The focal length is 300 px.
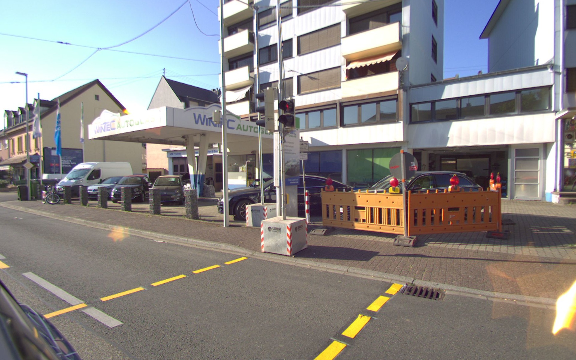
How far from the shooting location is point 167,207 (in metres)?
15.0

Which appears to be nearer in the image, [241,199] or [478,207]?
[478,207]

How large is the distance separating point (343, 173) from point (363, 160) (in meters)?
1.51

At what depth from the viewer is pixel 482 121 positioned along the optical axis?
14531 mm

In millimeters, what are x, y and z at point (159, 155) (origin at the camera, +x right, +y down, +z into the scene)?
(-21293, -3952, 51191)

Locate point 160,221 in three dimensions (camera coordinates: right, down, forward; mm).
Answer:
(-4126, 1384, 10041)

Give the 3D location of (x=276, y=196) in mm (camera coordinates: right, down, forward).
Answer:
(-185, 437, 7885)

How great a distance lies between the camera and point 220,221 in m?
9.71

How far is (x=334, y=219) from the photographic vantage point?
897 cm

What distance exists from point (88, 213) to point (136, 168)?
30695mm

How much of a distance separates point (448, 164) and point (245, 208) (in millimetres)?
29597

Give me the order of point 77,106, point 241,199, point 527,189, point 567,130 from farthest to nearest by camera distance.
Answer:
point 77,106 > point 527,189 > point 567,130 > point 241,199

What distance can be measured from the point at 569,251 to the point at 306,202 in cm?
559

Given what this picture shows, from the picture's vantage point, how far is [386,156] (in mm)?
17355

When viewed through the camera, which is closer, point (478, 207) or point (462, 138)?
point (478, 207)

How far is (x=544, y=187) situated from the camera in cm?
1374

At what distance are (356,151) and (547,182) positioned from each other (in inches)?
361

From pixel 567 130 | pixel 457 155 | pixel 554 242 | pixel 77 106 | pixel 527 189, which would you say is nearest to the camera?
pixel 554 242

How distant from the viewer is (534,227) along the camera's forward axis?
7.89 m

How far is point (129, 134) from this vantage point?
17.8m

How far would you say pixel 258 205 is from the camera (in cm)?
870

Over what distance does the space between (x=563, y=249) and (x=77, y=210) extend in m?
17.5
